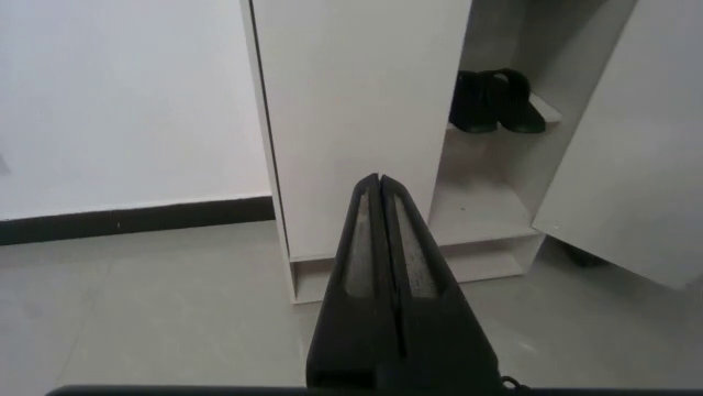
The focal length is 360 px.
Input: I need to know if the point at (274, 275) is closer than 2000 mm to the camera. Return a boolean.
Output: True
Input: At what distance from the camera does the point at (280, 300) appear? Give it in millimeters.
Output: The camera is 720 mm from the point at (280, 300).
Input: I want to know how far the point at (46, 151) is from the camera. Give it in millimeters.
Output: 698 mm or so.
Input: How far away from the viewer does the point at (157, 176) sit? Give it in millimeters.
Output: Roughly 768 mm.
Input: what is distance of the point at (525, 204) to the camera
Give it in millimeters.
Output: 730 mm from the camera.
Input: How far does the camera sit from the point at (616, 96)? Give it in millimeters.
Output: Roughly 498 mm.
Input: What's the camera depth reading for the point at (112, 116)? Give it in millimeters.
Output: The depth is 676 mm.
